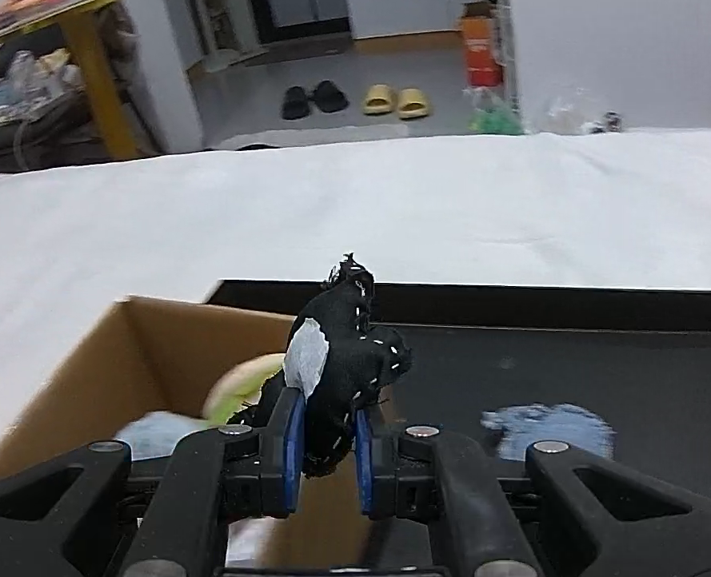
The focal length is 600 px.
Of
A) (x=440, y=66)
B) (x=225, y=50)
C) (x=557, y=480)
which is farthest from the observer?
(x=225, y=50)

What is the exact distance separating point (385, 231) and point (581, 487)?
47.3 centimetres

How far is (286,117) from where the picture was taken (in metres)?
2.128

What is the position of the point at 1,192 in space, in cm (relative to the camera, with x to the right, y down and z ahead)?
(-57.0, -15.0, 83.5)

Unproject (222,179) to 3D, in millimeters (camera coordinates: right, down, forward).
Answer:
(-161, -132, 703)

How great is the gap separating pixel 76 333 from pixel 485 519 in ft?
1.619

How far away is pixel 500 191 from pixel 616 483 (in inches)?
20.00

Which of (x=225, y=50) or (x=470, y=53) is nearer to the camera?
(x=470, y=53)

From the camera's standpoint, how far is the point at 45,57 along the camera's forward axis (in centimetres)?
145.4

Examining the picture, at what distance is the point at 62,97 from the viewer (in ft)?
4.604

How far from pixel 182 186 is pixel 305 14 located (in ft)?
9.056

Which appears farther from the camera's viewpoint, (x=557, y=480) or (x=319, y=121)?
(x=319, y=121)

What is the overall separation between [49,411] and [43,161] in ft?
4.355

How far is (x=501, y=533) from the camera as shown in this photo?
67 mm

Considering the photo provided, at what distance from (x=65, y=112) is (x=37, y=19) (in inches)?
18.41

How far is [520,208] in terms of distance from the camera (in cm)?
53.1

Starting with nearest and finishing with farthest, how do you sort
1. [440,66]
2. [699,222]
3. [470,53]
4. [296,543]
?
1. [296,543]
2. [699,222]
3. [470,53]
4. [440,66]

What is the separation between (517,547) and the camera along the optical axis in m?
0.064

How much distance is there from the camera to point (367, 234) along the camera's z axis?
1.775ft

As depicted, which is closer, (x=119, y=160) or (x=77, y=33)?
(x=77, y=33)

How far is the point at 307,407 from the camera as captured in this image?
0.395ft

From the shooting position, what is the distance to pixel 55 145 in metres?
1.359

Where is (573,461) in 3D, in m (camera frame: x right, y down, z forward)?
(0.034, 0.027, 0.086)
